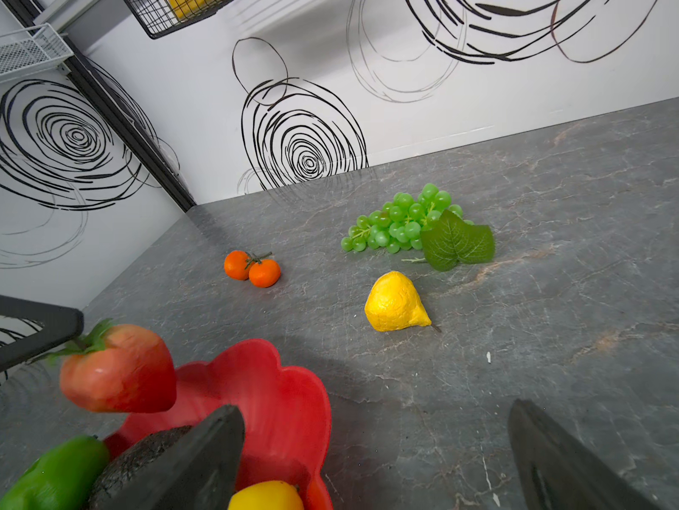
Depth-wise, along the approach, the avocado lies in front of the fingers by 6.2 centimetres.
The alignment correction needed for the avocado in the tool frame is 18.6 centimetres to the left and 14.4 centimetres down.
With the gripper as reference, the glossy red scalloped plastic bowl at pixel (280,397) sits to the left.
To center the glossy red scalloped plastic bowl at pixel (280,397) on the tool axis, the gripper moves 7.8 centimetres to the left and 12.6 centimetres down.
